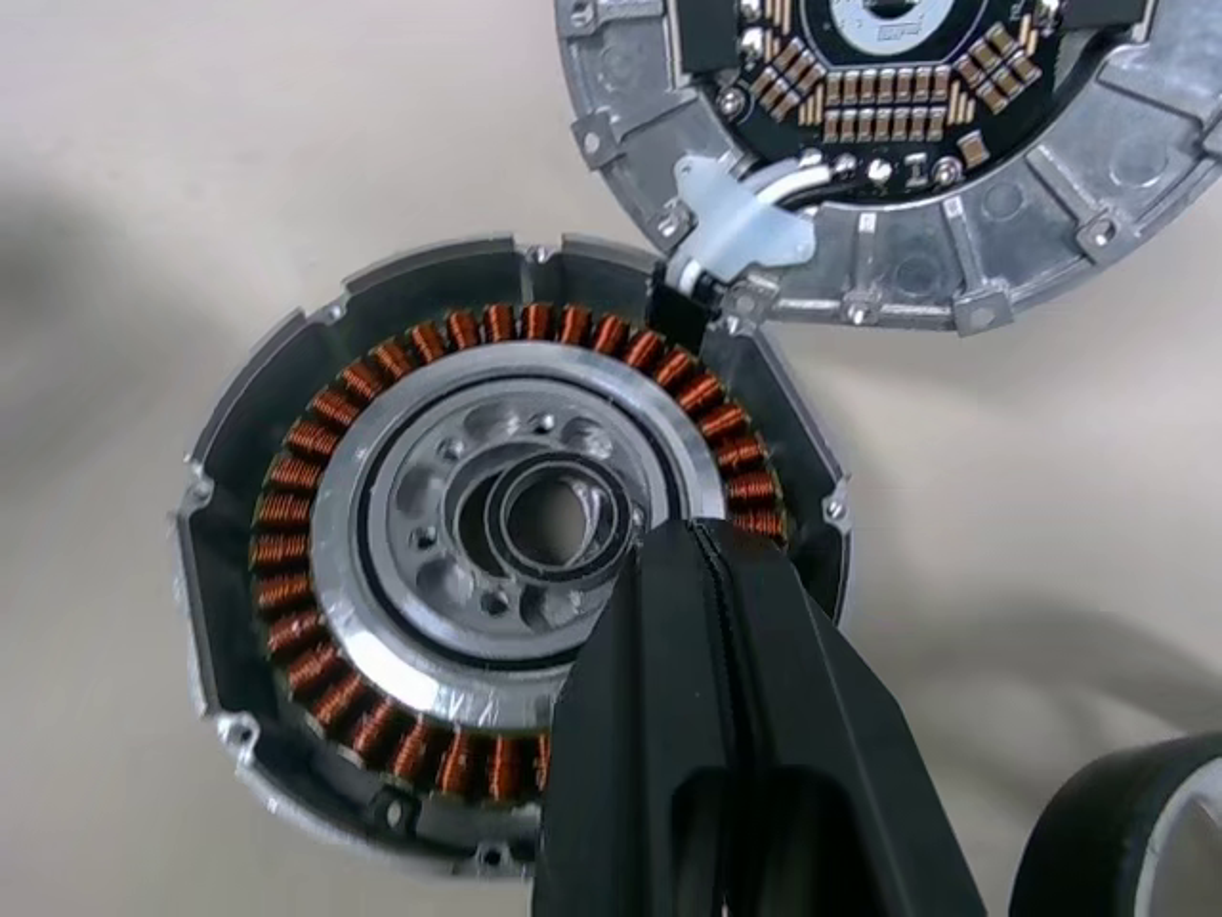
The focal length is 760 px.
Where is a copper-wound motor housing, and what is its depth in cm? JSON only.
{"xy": [388, 768], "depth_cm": 9.5}
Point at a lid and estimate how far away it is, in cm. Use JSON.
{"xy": [898, 163], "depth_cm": 10.6}
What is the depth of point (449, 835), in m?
0.092
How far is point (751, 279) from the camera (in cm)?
11.6
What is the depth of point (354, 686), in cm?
10.0
